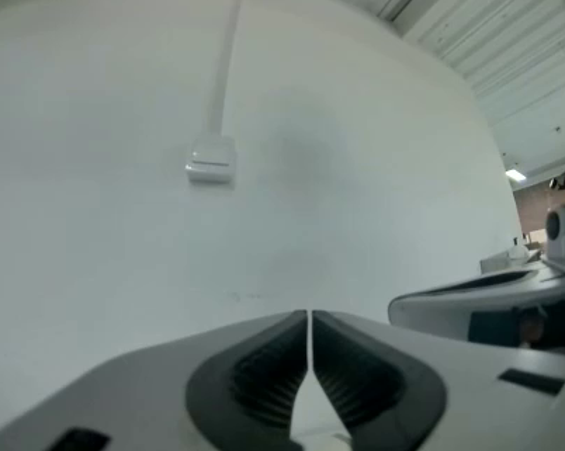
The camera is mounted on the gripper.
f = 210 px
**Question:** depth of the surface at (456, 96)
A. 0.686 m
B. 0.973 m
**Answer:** B

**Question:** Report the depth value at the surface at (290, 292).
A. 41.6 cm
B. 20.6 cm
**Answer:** A

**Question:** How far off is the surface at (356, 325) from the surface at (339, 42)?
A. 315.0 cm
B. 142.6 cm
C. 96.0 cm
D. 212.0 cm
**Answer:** C

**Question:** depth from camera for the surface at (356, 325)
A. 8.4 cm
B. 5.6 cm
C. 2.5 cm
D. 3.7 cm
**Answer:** A

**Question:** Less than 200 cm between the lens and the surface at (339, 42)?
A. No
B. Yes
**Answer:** B

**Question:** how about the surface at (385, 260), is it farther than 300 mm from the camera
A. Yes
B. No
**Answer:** A

